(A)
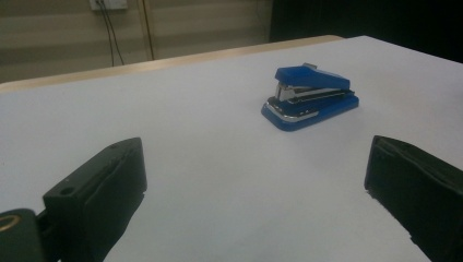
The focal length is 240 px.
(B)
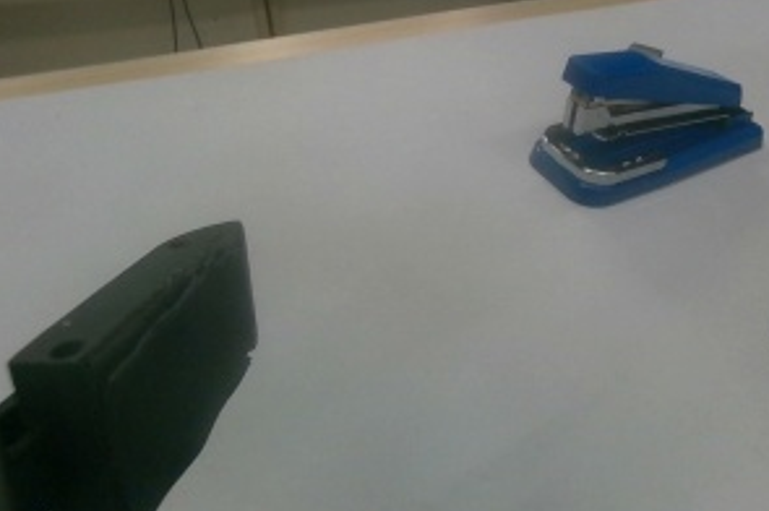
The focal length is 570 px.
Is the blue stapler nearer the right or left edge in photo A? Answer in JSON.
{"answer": "right"}
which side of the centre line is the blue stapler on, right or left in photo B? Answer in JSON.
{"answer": "right"}
